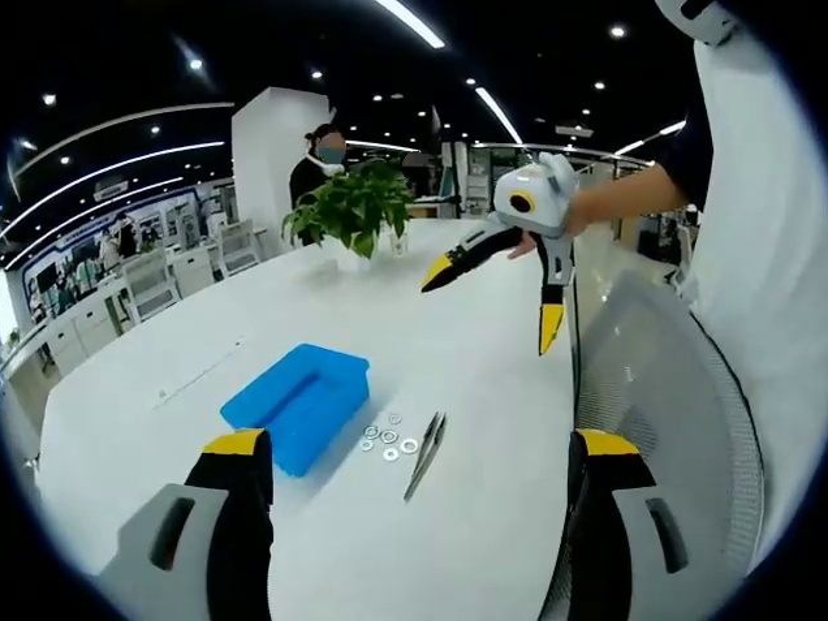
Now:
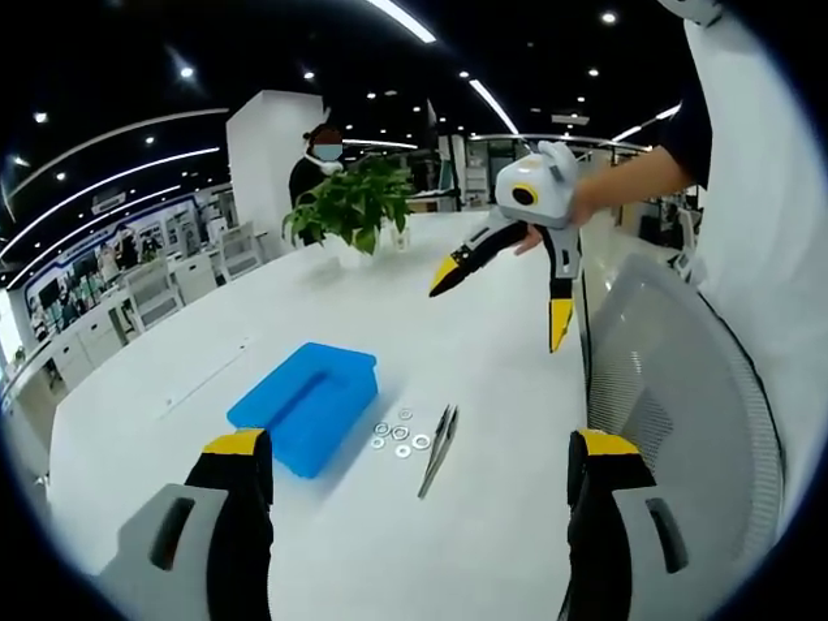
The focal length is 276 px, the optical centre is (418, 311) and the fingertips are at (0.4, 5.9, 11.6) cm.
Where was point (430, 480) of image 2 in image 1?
[416, 484]
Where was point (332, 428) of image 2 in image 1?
[323, 429]
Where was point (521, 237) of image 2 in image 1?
[515, 242]
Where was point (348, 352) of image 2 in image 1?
[342, 355]
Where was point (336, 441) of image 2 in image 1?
[325, 442]
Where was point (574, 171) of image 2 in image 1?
[571, 182]
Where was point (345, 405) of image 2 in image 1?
[336, 407]
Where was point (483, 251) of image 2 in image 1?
[477, 253]
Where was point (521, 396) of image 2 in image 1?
[510, 405]
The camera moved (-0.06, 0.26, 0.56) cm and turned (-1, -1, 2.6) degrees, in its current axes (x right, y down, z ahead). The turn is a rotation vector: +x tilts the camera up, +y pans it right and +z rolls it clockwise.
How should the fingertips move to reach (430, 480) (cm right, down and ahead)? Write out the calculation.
Same point in image 1: (416, 484)
Lens distortion: too large to triangulate
Estimated depth ≈ 22.3 cm
Right of the camera ≈ 1.2 cm
Down from the camera ≈ 15.9 cm
From the fingertips = (right, down, depth) - fingertips = (1.2, 15.9, 22.3) - (0.4, 5.9, 11.6) = (0.8, 10.0, 10.7) cm
Between the fingers? no
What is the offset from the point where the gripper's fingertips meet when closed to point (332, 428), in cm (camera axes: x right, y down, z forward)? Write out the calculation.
Same point in image 1: (323, 429)
Lens distortion: too large to triangulate
Estimated depth ≈ 25.6 cm
Right of the camera ≈ -8.8 cm
Down from the camera ≈ 12.1 cm
From the fingertips = (right, down, depth) - fingertips = (-8.8, 12.1, 25.6) - (0.4, 5.9, 11.6) = (-9.2, 6.2, 14.0) cm
Between the fingers? no
